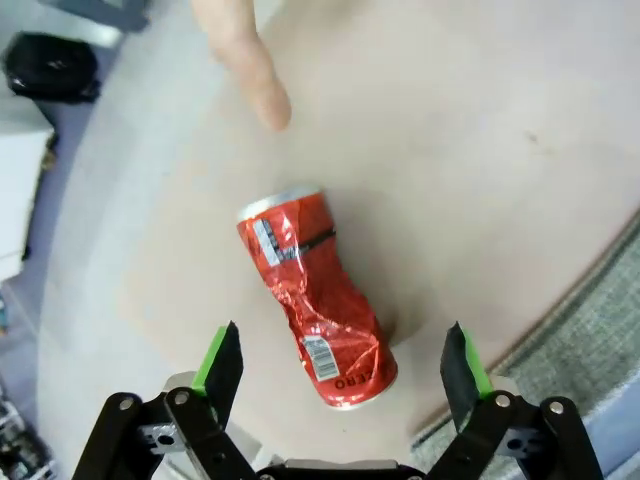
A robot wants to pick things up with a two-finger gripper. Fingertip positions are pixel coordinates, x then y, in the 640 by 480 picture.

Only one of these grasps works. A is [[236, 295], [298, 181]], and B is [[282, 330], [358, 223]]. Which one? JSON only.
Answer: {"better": "B", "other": "off_balance"}

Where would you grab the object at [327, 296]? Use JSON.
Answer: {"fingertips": [[269, 310], [385, 264]]}

